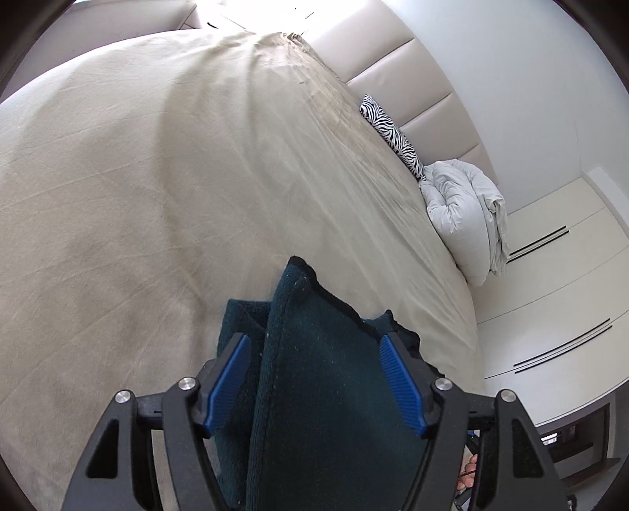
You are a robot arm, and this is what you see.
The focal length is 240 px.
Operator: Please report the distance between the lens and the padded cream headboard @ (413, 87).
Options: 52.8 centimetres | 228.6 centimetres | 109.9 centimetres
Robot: 109.9 centimetres
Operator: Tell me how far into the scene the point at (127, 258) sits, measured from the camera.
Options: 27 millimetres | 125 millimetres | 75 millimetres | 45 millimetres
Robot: 125 millimetres
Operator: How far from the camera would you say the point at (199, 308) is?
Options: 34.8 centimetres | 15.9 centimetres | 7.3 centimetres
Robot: 15.9 centimetres
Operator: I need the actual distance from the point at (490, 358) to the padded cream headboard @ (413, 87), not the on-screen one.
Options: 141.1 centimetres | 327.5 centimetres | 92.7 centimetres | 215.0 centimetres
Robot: 215.0 centimetres
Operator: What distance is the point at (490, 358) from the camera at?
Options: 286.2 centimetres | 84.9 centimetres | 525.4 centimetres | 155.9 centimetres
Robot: 155.9 centimetres
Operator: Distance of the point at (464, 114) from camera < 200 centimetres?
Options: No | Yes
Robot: Yes
